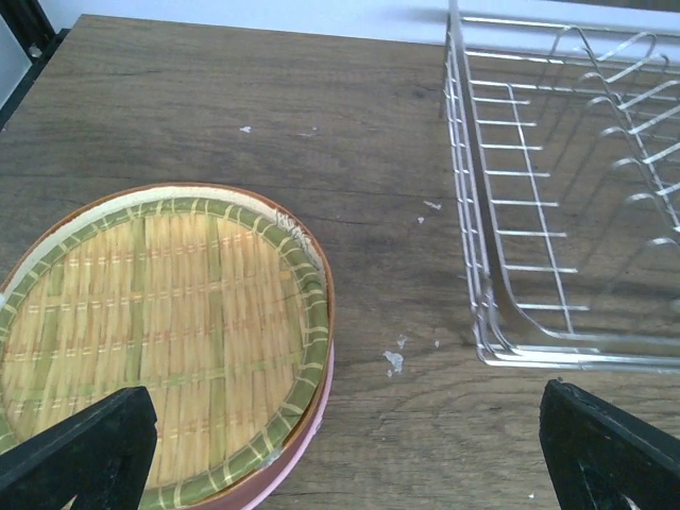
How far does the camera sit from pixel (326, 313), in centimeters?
23.8cm
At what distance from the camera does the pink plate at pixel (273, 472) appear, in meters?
0.207m
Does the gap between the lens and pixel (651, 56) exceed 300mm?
yes
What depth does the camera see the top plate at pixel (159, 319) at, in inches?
9.6in
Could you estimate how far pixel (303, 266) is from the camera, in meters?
0.254m
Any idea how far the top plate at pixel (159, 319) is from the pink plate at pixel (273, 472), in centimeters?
10.9cm
